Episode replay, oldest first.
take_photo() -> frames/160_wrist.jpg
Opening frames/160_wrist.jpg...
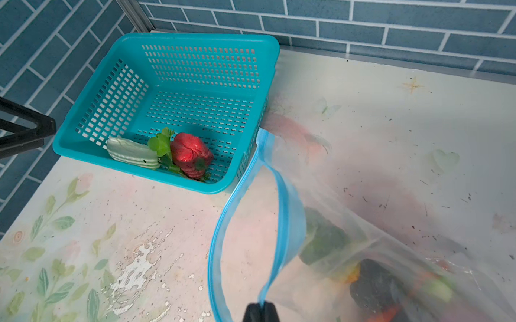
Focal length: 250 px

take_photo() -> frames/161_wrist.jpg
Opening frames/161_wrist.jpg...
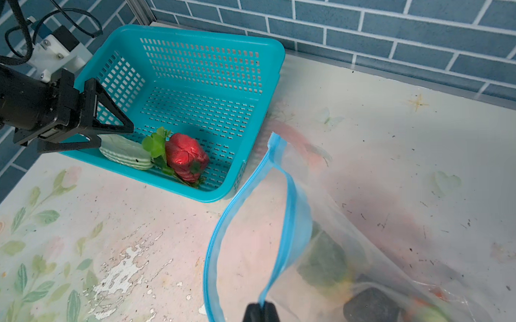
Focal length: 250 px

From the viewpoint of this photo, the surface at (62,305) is 38.5 cm away.
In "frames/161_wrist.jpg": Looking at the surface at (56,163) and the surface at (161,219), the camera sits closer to the surface at (161,219).
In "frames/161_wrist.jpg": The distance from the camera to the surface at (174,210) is 42.2 cm.
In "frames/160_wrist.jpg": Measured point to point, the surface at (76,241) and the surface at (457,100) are 70.1 cm apart.
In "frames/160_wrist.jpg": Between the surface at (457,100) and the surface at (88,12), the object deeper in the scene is the surface at (88,12).
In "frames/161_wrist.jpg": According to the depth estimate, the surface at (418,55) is 44.0 cm from the camera.
